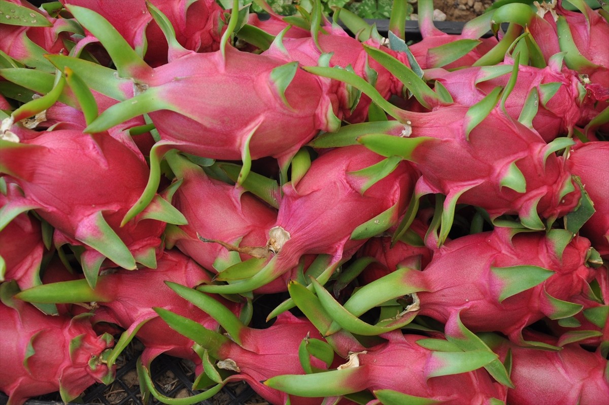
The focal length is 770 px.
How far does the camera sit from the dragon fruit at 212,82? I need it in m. It's 0.419 m away.
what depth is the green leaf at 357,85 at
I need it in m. It's 0.427 m away.
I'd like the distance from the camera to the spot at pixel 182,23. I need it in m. Roughly 0.495 m.
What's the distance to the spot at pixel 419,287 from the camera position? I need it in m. Estimated at 0.455 m.
